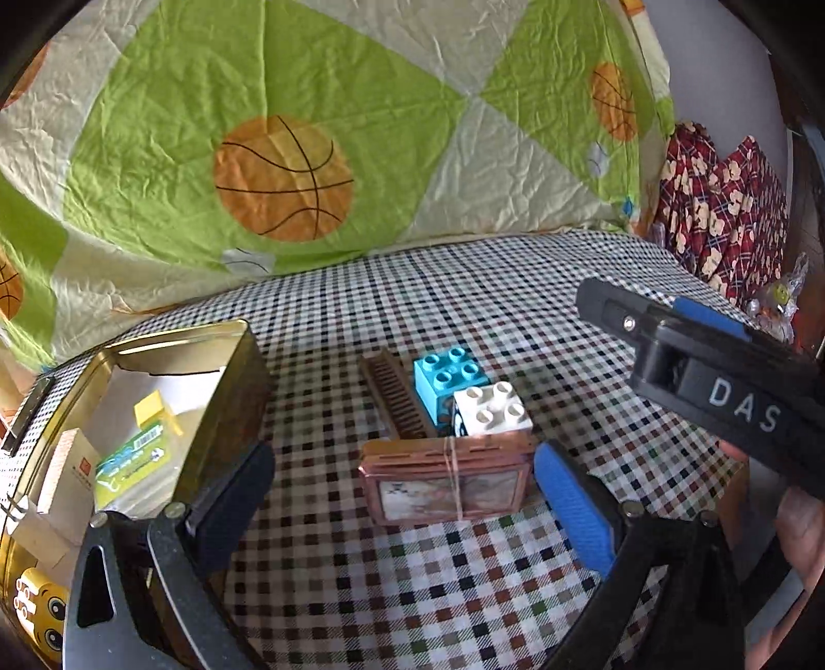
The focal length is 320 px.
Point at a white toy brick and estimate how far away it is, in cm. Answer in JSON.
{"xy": [485, 410], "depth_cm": 14.2}
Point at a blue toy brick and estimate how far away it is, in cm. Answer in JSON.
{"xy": [445, 373], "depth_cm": 16.3}
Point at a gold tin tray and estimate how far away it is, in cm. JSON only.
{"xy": [233, 415], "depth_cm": 16.2}
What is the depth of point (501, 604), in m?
0.101
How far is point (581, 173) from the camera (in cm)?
39.0
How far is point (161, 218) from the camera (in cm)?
25.8
